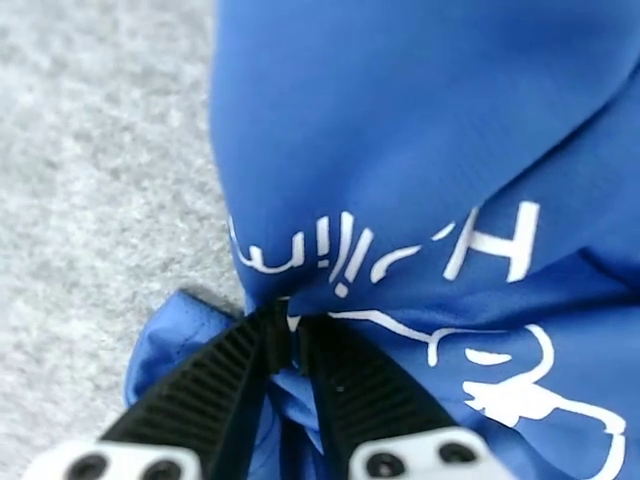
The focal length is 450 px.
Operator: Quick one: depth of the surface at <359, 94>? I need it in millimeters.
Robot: It's about 92 mm away.
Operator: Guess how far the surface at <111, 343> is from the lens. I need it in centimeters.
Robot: Its depth is about 13.7 cm.
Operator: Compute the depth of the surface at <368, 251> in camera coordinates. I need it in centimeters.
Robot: It's about 11.1 cm away.
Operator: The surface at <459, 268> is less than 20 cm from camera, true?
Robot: Yes
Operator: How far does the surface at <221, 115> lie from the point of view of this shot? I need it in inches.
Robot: I'd say 3.7 in.
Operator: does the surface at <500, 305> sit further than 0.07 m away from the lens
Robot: Yes
